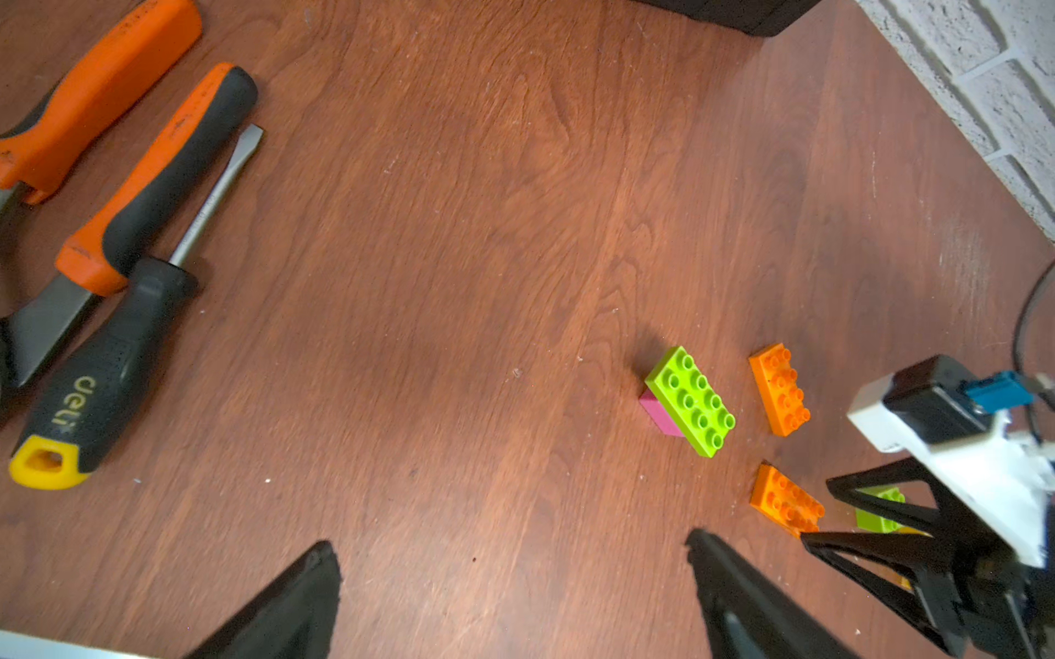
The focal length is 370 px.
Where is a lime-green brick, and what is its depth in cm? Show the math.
Location: (676, 380)
Endpoints: (661, 360), (723, 444)
Apparent size = sqrt((723 - 661)^2 + (444 - 360)^2) = 104 px
Actual size ≈ 6.6 cm
Depth = focal length * actual size / apparent size = 370 * 6.6 / 104 = 23.5 cm
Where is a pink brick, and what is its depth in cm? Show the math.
Location: (650, 401)
Endpoints: (643, 393), (675, 436)
Apparent size = sqrt((675 - 643)^2 + (436 - 393)^2) = 54 px
Actual size ≈ 3.6 cm
Depth = focal length * actual size / apparent size = 370 * 3.6 / 54 = 24.7 cm
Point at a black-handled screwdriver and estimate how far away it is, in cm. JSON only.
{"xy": [93, 394], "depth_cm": 13.5}
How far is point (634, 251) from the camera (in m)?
0.264
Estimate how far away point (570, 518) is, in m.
0.226
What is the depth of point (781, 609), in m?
0.066
